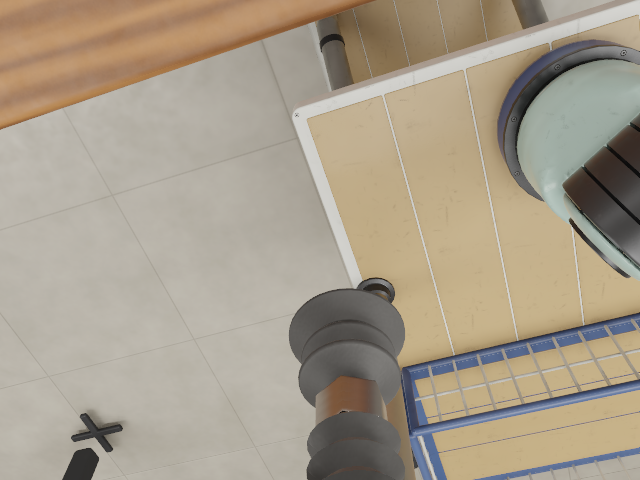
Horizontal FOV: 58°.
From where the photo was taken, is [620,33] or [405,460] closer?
[405,460]

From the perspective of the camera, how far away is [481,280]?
0.737 meters

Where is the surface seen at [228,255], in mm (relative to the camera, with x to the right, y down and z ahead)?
(-299, 51, 1872)

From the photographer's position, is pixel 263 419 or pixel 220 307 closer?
pixel 220 307

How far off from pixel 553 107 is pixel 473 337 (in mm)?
356

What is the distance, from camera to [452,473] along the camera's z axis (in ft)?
2.996

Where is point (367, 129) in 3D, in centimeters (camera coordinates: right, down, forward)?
(5.3, -12.2, 63.5)

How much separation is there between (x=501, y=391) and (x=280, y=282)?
1.175 meters

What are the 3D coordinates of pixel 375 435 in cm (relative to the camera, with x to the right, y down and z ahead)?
(0.9, 3.2, 9.4)

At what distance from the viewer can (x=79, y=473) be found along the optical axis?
205.4 centimetres

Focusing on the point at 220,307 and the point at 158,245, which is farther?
the point at 220,307

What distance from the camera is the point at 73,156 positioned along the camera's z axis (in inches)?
66.94

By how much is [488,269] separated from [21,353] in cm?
193.1

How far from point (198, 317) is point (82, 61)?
1.317 meters

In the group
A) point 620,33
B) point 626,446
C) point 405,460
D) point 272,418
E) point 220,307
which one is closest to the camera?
point 405,460

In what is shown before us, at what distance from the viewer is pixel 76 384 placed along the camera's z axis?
2.176 meters

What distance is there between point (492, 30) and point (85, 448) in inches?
77.95

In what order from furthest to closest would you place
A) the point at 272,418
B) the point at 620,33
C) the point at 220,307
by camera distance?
the point at 272,418 → the point at 220,307 → the point at 620,33

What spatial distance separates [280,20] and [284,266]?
3.899 feet

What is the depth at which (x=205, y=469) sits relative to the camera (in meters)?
2.421

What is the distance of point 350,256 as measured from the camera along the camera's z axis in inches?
28.45

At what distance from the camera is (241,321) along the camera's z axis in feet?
6.602

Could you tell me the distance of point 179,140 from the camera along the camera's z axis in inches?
65.79
